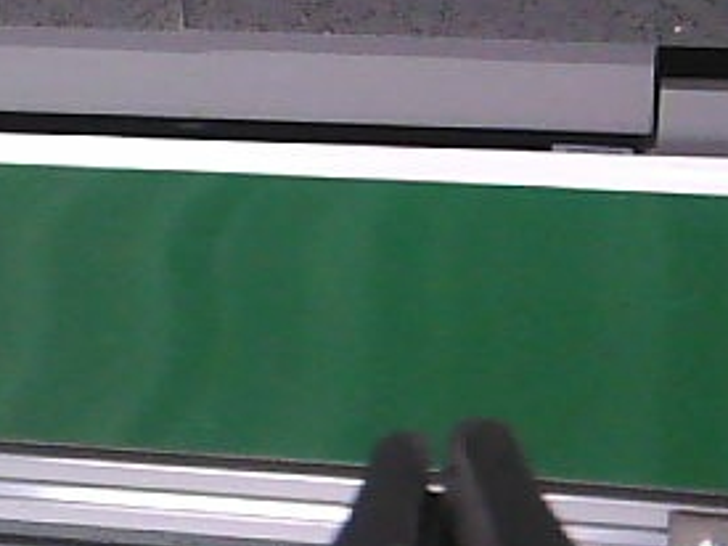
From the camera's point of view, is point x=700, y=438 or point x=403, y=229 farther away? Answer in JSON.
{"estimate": "point x=403, y=229"}

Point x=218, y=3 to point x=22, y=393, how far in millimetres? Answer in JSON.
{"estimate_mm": 306}

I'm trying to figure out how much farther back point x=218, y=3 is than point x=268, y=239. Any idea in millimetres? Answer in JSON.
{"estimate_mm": 199}

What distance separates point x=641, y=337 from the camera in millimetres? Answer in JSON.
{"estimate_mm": 346}

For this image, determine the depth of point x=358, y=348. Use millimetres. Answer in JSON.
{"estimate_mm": 349}

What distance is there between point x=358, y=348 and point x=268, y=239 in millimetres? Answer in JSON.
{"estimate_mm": 68}

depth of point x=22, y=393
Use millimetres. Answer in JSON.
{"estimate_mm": 338}

